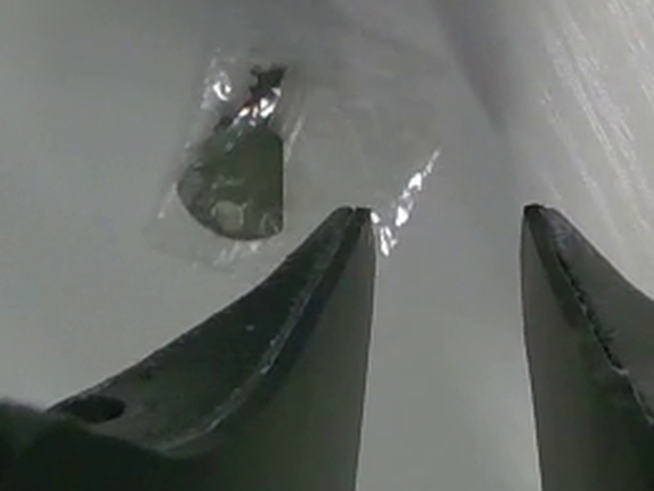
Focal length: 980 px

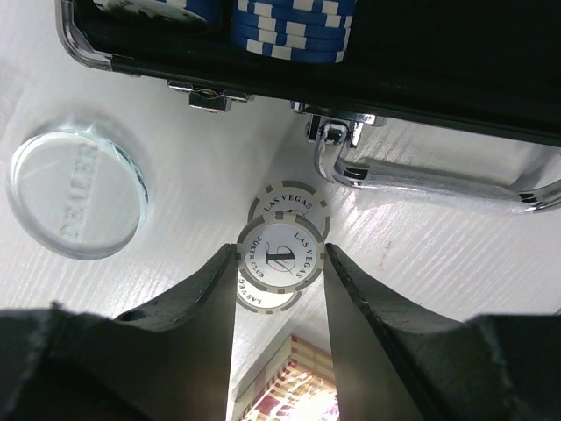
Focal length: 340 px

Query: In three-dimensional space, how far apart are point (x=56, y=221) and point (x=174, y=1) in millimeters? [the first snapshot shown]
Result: 48 mm.
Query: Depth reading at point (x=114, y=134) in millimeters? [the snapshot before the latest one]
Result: 173 mm.
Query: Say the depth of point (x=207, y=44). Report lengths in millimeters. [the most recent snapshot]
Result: 108 mm.
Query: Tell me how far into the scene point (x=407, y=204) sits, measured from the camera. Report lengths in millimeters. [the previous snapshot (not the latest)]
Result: 168 mm.
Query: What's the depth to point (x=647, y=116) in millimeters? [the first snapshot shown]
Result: 153 mm.
